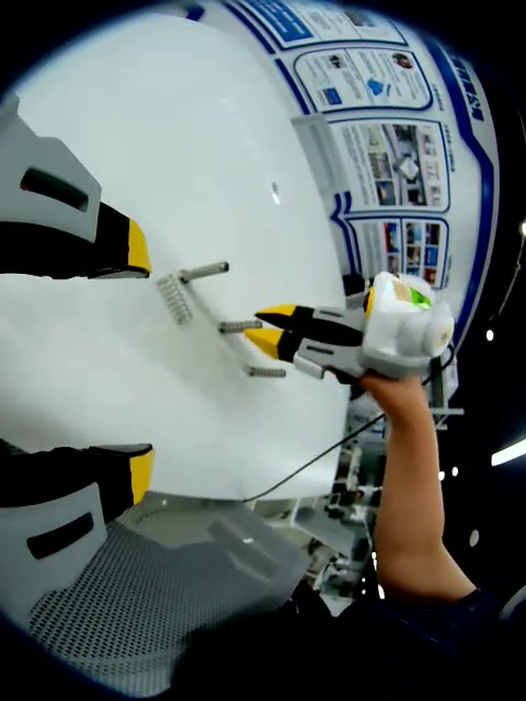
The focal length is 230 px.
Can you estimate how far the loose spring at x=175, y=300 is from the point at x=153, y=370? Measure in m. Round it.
Somewhere around 0.07 m.

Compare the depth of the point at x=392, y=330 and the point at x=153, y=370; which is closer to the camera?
It looks like the point at x=392, y=330 is nearer.

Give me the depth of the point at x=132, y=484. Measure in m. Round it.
I'd estimate 0.08 m.

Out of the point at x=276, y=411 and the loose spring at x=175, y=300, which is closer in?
The loose spring at x=175, y=300, I think.

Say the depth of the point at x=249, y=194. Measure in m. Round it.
Its depth is about 0.34 m.

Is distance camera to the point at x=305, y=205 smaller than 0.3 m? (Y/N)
N.

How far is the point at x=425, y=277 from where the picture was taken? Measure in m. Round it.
2.04 m, roughly.

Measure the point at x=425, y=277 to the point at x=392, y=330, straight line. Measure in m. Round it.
The distance is about 2.78 m.

